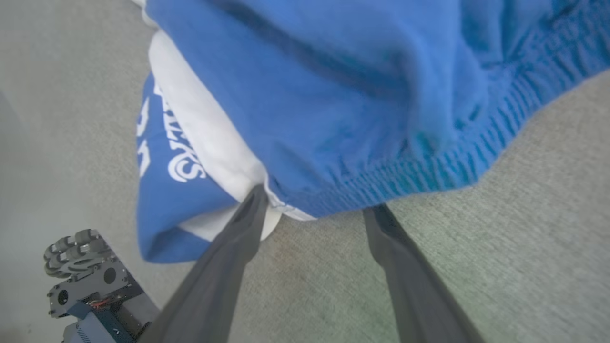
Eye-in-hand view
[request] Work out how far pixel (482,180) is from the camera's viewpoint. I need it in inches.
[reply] 4 inches
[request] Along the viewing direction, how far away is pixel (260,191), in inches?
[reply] 4 inches
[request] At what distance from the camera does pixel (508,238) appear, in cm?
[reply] 10 centimeters
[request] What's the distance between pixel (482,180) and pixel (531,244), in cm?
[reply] 3 centimeters
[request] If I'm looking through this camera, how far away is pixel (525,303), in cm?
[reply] 9 centimeters
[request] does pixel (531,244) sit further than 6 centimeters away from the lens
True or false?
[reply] true
